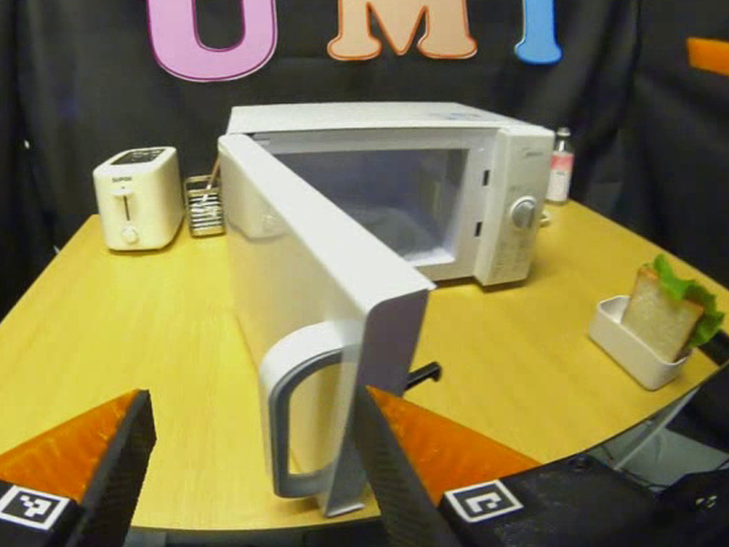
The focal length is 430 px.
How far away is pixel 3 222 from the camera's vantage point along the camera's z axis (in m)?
0.622

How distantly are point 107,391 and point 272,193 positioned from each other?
1.003 ft

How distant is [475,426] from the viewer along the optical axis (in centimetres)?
38.3

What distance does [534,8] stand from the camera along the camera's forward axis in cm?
79.9

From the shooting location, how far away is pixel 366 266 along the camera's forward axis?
0.554ft

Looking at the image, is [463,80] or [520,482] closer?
[520,482]

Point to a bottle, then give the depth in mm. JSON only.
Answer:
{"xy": [563, 164], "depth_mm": 858}

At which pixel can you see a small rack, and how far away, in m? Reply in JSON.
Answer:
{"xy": [202, 206], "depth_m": 0.715}

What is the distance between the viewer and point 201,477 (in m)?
0.303

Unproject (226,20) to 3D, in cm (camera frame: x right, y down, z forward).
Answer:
(-25.0, -57.7, 68.2)

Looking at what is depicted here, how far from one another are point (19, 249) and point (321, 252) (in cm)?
87.3

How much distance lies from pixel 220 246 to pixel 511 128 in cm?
51.1

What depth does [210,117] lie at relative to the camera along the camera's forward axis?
791mm

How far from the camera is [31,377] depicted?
0.348 meters

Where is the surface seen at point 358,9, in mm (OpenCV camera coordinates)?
(24, -607, 727)

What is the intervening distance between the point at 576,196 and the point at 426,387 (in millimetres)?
973

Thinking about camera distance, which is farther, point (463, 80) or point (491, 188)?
point (463, 80)

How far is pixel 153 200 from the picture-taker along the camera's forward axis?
0.620 meters

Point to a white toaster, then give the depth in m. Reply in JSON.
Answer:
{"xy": [137, 197], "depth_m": 0.600}

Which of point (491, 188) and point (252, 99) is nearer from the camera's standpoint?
point (491, 188)

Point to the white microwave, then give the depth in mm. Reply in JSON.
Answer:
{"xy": [462, 192], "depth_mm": 551}

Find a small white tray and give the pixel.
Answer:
[627,352]
